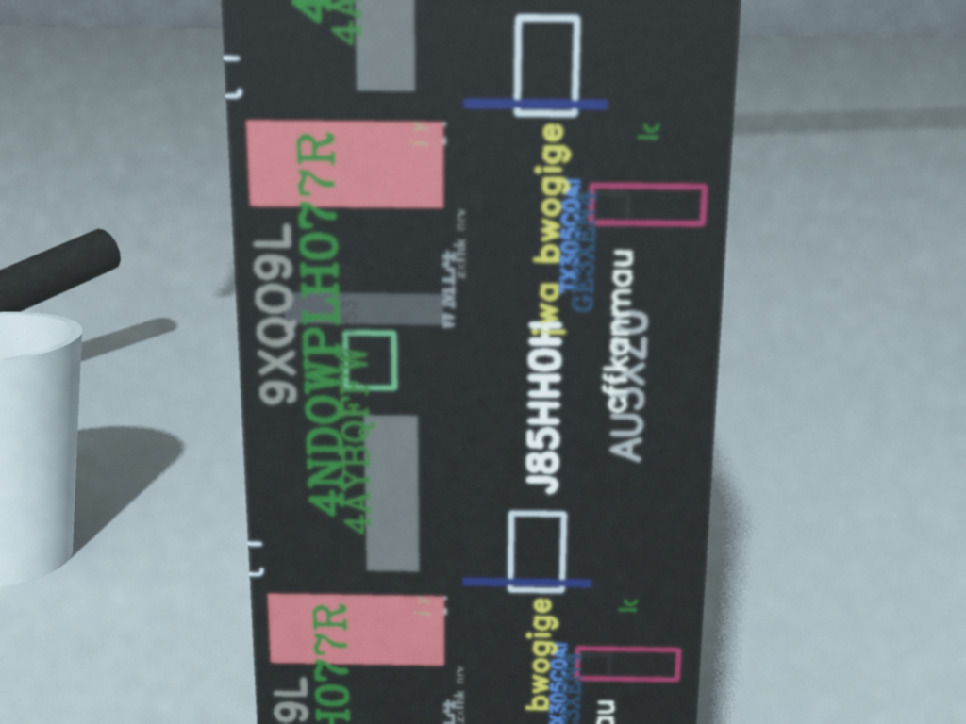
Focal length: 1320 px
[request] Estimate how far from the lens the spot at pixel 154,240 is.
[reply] about 0.998m
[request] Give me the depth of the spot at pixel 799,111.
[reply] about 1.888m
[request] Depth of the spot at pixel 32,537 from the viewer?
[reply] about 0.448m
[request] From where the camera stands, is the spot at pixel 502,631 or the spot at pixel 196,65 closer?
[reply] the spot at pixel 502,631
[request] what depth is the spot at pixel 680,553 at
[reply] about 0.158m
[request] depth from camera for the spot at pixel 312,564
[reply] about 0.159m
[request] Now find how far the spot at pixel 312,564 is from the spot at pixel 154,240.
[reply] about 0.878m
